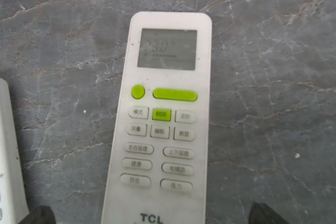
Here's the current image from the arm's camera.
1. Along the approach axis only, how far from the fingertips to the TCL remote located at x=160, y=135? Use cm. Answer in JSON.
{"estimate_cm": 3.7}
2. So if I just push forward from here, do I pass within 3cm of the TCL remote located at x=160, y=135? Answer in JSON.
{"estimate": true}
